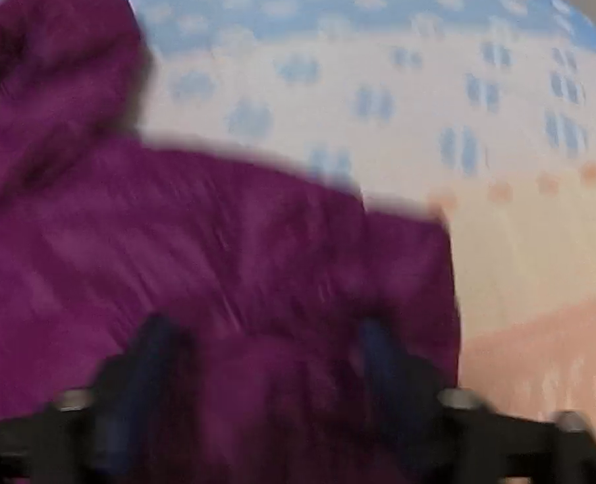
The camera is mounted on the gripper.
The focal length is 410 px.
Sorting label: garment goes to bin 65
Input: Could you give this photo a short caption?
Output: Purple garment on patterned fabric
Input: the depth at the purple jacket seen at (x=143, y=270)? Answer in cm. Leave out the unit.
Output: 12.7
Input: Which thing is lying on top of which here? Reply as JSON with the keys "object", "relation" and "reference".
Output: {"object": "purple garment", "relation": "on", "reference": "patterned fabric"}
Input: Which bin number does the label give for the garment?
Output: Bin 65
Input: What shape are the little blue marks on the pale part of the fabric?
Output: Small rounded blotches, some paired
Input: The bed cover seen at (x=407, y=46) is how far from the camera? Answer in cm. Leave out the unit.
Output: 22.4
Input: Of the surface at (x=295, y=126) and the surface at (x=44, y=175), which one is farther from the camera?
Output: surface at (x=295, y=126)
